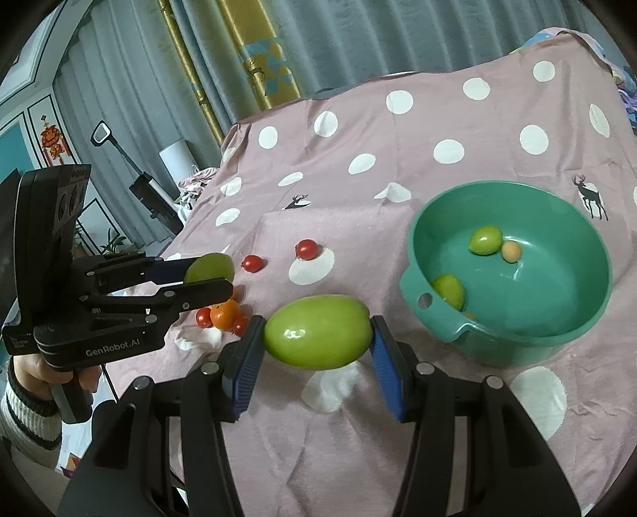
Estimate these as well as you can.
Input: Depth comparison between the spot at (307, 288) and the spot at (281, 148): which is farther?
Output: the spot at (281, 148)
Input: Depth comparison between the spot at (163, 290) and the spot at (250, 262): which is farther?
Output: the spot at (250, 262)
Input: Depth comparison between the spot at (290, 292) and the spot at (368, 134): which is farther?
Output: the spot at (368, 134)
Input: need distance the spot at (290, 292) to the spot at (163, 290)
Report lengths in centimetres.
Output: 20.0 centimetres
Input: Camera distance of the spot at (494, 95)? Report lengths in centimetres.
Output: 34.1 centimetres
Input: How far is the spot at (281, 148) away from the spot at (250, 262)? Report lengths in centimetres.
Output: 43.2 centimetres
